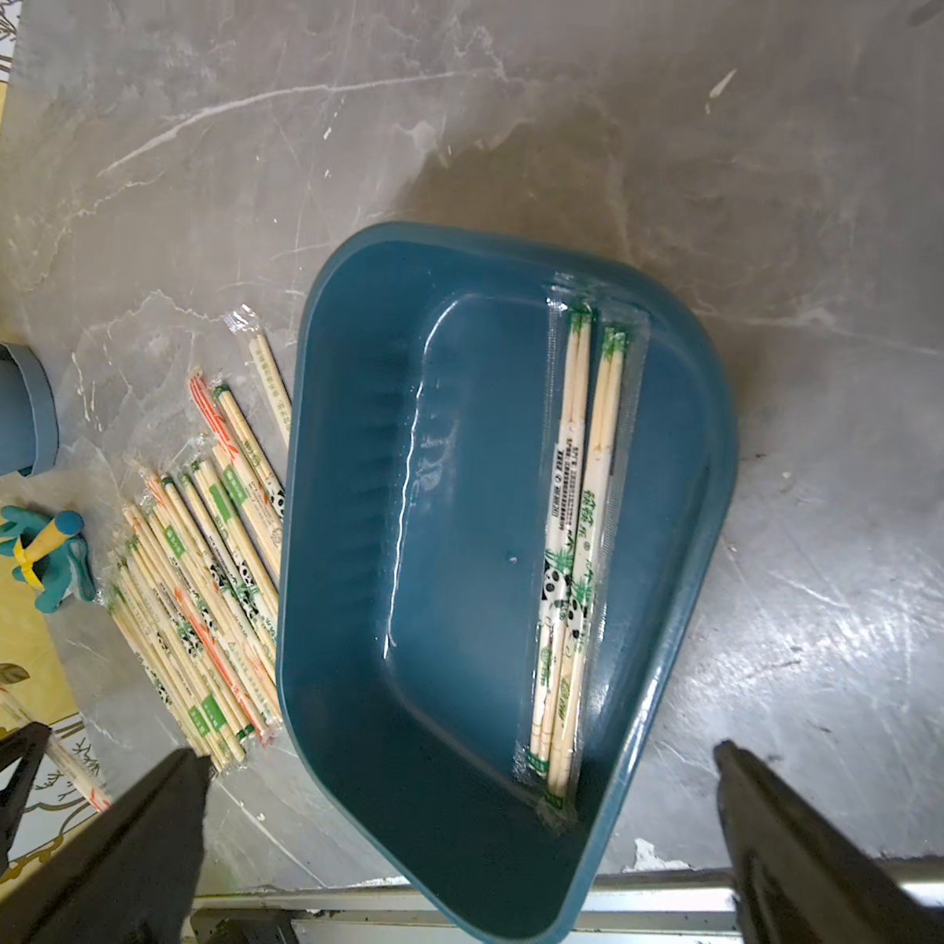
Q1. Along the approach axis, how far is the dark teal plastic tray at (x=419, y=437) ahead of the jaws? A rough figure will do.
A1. 18 cm

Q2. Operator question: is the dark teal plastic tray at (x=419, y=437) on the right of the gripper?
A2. no

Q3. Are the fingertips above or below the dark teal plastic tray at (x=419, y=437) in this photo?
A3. below

